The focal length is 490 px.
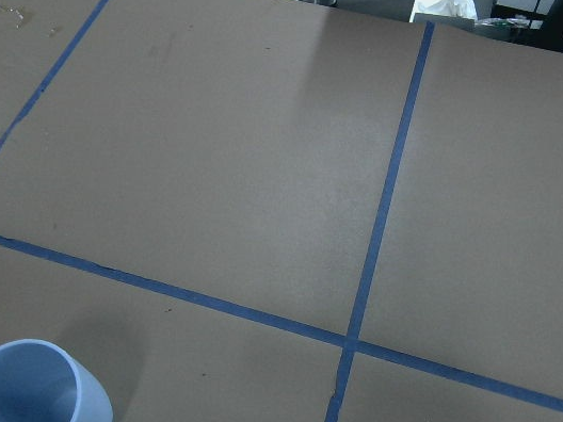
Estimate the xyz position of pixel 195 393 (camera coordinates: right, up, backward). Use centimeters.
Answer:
(-6.9, -14.8, -39.4)

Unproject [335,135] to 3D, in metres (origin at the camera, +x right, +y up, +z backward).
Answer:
(0.057, 0.079, -0.523)

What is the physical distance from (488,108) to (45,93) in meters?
0.490

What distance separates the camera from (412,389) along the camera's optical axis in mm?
395

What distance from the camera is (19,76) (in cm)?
56.7

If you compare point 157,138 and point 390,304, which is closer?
point 390,304

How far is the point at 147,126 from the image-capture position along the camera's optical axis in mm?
530

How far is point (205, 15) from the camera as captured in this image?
0.613 meters

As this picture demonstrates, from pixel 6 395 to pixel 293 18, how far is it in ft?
1.629

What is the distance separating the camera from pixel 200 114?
538 mm

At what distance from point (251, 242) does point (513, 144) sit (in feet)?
0.961

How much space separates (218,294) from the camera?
436mm

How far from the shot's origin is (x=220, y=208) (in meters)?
0.480

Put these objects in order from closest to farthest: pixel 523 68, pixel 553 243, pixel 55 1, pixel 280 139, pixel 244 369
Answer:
pixel 244 369, pixel 553 243, pixel 280 139, pixel 523 68, pixel 55 1

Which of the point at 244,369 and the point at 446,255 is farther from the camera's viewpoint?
the point at 446,255

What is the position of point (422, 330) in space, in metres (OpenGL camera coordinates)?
(0.121, -0.103, -0.419)

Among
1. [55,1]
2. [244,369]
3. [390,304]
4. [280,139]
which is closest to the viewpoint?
[244,369]

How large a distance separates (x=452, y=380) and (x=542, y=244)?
0.161 metres

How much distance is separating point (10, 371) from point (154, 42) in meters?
0.407

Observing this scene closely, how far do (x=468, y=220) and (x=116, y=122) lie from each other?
14.82 inches

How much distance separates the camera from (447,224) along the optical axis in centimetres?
47.0

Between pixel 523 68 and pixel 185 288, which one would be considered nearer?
pixel 185 288

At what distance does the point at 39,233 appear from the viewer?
1.531 feet
